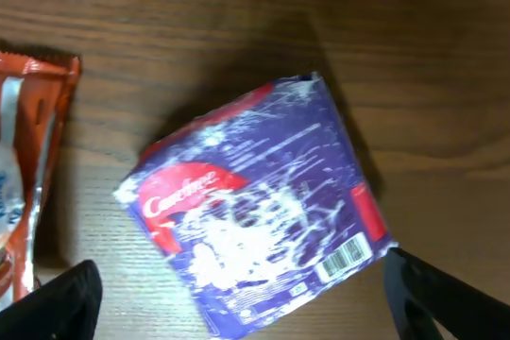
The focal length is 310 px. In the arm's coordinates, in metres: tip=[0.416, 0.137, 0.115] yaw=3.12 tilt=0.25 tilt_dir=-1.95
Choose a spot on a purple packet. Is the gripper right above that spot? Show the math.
Purple packet: at (246, 194)
Where the gripper would land: (222, 213)
Gap right in the picture ≈ 0.012 m
Gap up in the picture ≈ 0.009 m
Picture right, in the arm's axes = (cos(yaw), sin(yaw)) = (cos(3.12), sin(3.12)) = (-1.000, 0.022)
Picture up, in the arm's axes = (-sin(yaw), cos(yaw)) = (-0.022, -1.000)
Move = gap right × picture right + gap up × picture up = 0.012 × (-1.000, 0.022) + 0.009 × (-0.022, -1.000) = (-0.012, -0.009) m
Goal = tip + move = (0.416, 0.137) + (-0.012, -0.009) = (0.404, 0.128) m
Distance to move = √((-0.012)² + (-0.009)²) = 0.015 m
Lined up (within 0.02 m)? 0.015 < 0.02, so yes
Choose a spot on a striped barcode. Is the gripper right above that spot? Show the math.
Striped barcode: at (354, 251)
Where the gripper would land: (222, 213)
Gap right in the picture ≈ 0.074 m
Gap up in the picture ≈ -0.024 m
Picture right, in the arm's axes = (cos(yaw), sin(yaw)) = (cos(3.12), sin(3.12)) = (-1.000, 0.022)
Picture up, in the arm's axes = (-sin(yaw), cos(yaw)) = (-0.022, -1.000)
Move = gap right × picture right + gap up × picture up = 0.074 × (-1.000, 0.022) + (-0.024) × (-0.022, -1.000) = (-0.073, 0.026) m
Goal = tip + move = (0.416, 0.137) + (-0.073, 0.026) = (0.343, 0.163) m
Distance to move = √((-0.073)² + 0.026²) = 0.077 m
Lined up (within 0.02 m)? 0.077 ≥ 0.02, so no
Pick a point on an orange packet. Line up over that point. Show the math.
Orange packet: at (29, 84)
Where the gripper would land: (222, 213)
Gap right in the picture ≈ -0.107 m
Gap up in the picture ≈ 0.065 m
Picture right, in the arm's axes = (cos(yaw), sin(yaw)) = (cos(3.12), sin(3.12)) = (-1.000, 0.022)
Picture up, in the arm's axes = (-sin(yaw), cos(yaw)) = (-0.022, -1.000)
Move = gap right × picture right + gap up × picture up = -0.107 × (-1.000, 0.022) + 0.065 × (-0.022, -1.000) = (0.106, -0.067) m
Goal = tip + move = (0.416, 0.137) + (0.106, -0.067) = (0.522, 0.070) m
Distance to move = √(0.106² + (-0.067)²) = 0.125 m
Lined up to begin with (within 0.02 m)? 0.125 ≥ 0.02, so no
